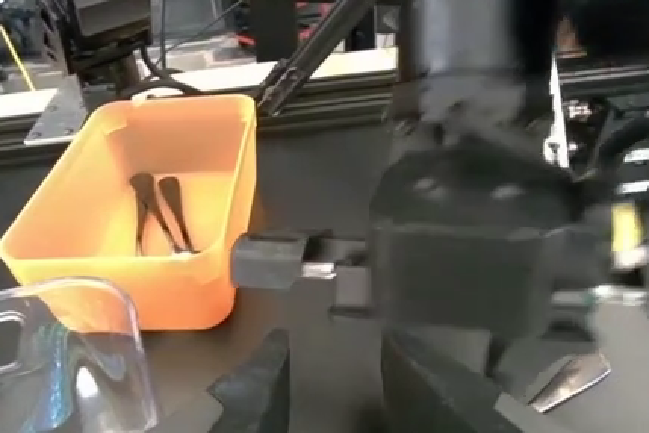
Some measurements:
The dark handle at x=168, y=183: how far in front of the fingers, along the direction the hand points?
Around 31.5 cm forward.
In the left-right direction, how far is the dark handle at x=168, y=183 from the fingers?
From here, 11.3 cm to the left.
